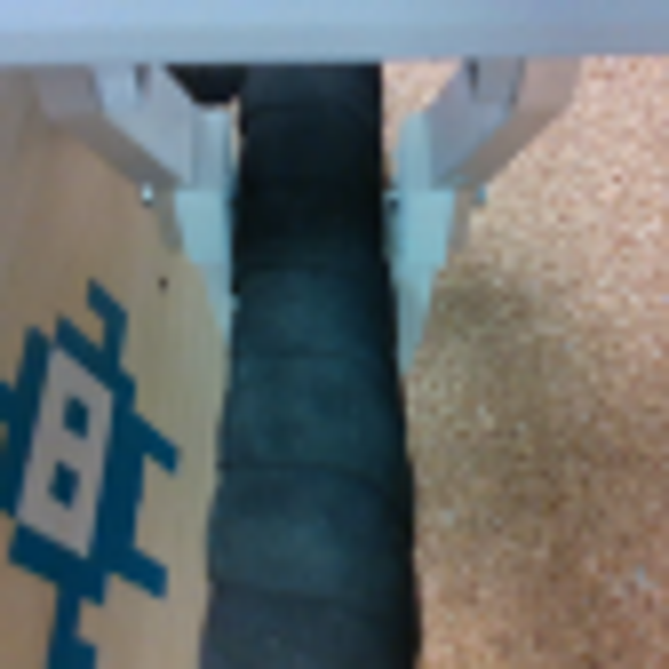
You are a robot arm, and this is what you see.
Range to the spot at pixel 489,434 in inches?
11.1 inches.
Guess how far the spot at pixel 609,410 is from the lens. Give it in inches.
10.8 inches.
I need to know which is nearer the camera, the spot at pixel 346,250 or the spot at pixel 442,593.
The spot at pixel 346,250.
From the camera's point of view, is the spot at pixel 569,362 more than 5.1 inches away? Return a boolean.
True
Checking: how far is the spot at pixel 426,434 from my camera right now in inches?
11.4 inches.
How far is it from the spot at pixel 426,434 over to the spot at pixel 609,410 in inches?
2.4 inches.
